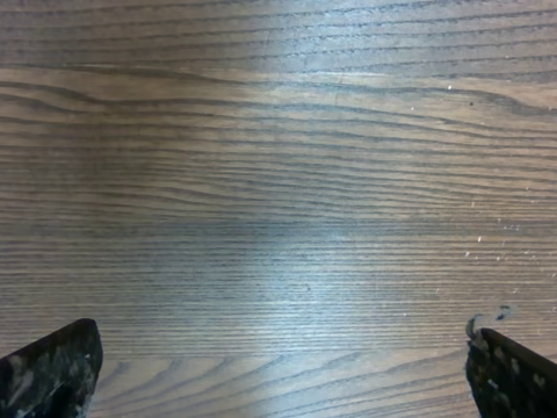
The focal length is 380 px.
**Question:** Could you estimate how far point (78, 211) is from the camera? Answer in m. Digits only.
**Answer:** 0.187

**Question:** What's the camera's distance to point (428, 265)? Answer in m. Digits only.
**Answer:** 0.212

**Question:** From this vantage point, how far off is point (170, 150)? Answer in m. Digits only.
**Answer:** 0.178

